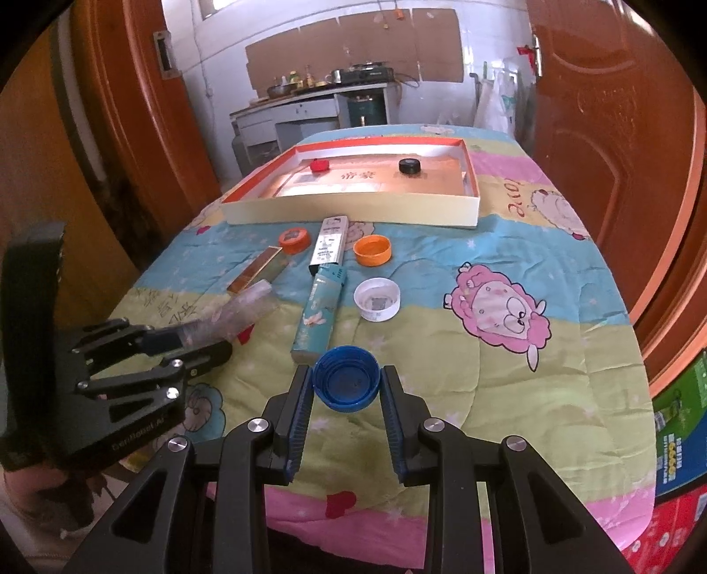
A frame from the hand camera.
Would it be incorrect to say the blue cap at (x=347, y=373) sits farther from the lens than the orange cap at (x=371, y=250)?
yes
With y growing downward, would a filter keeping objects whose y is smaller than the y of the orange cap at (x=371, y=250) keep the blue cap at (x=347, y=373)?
no
